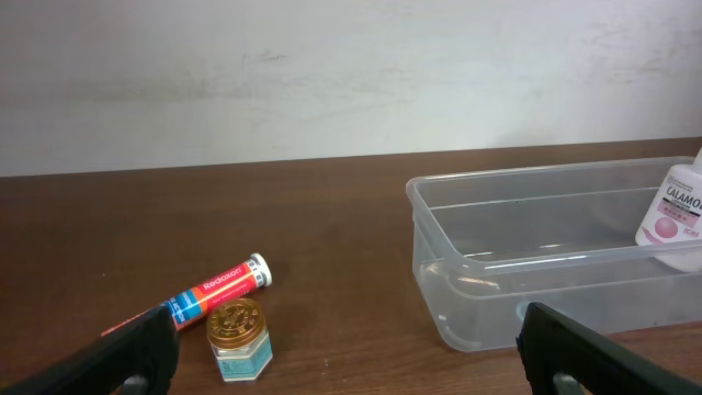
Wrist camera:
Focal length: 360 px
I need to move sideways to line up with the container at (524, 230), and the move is 182 mm to the right.
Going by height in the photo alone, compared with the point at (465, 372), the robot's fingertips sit higher.
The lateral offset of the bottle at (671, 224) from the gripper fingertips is 308 mm to the right.
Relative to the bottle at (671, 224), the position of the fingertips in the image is lower.
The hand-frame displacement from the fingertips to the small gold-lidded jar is 78 mm to the left, 117 mm down and 107 mm forward.
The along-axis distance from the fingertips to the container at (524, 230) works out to 251 mm.
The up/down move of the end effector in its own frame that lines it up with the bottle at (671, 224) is 100 mm down.
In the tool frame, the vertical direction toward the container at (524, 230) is down.
